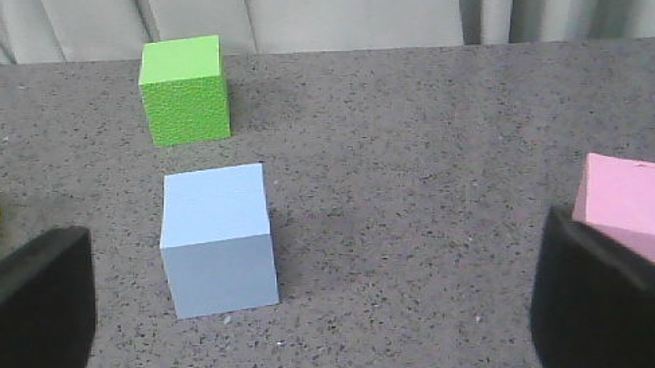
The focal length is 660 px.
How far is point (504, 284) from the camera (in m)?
0.393
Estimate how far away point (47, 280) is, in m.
0.085
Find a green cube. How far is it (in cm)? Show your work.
Position in the image: (183, 82)
Edges: (177, 39), (190, 142)
Apparent span = √((190 − 177)² + (142 − 39)²) = 104 px
Actual span ≈ 8.3 cm
Depth = focal length × actual span ÷ apparent span = 660 × 8.3 ÷ 104 = 52.7 cm
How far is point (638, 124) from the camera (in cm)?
50.7
